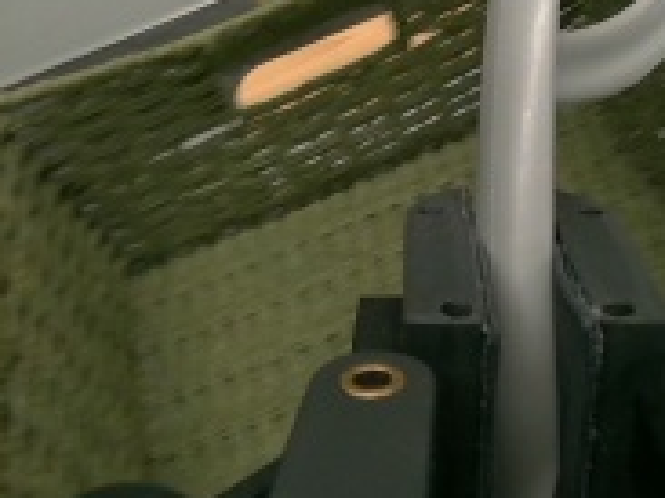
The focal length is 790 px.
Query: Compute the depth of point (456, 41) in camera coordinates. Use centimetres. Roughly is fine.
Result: 36cm from the camera.
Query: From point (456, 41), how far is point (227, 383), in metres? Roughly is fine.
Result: That's roughly 0.19m.
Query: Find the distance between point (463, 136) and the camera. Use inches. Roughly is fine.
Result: Maybe 16in.
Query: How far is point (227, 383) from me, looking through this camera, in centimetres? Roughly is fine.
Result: Roughly 36cm.
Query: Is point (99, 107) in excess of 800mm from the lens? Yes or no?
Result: No
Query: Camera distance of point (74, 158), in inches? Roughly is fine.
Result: Point (74, 158) sits about 14in away.
